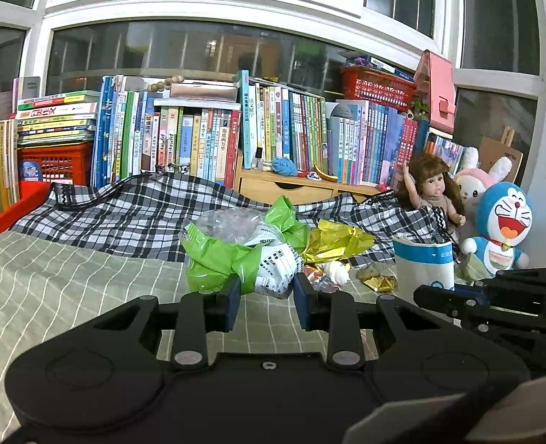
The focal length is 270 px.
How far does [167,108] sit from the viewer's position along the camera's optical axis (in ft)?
1.801

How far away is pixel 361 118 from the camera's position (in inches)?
24.78

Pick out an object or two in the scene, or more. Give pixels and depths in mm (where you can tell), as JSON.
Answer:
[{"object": "bed", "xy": [54, 276], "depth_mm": 277}, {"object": "blue plush", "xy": [503, 229]}, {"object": "books", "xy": [199, 143], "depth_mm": 607}, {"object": "green bag", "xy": [235, 256], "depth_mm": 167}, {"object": "carton", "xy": [424, 263], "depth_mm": 176}, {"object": "gold scrap", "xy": [379, 281], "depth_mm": 405}]

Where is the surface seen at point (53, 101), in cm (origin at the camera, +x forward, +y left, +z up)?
(43.5, 52.6, 28.5)

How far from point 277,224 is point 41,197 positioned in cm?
56.5

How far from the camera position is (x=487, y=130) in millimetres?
648

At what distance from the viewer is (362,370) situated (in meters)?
0.055

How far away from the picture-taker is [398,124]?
2.182ft

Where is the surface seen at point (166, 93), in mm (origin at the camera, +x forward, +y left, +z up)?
(558, 254, 305)

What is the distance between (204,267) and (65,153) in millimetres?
563

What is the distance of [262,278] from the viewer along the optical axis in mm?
153

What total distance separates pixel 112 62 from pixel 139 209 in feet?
1.891

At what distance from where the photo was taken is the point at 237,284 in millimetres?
135

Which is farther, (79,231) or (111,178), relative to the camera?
(111,178)

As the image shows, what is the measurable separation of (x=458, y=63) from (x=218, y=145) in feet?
2.990

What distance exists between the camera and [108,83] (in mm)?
454

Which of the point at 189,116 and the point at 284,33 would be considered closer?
the point at 189,116

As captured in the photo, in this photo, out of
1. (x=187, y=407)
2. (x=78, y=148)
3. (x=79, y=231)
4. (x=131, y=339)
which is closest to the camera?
(x=187, y=407)
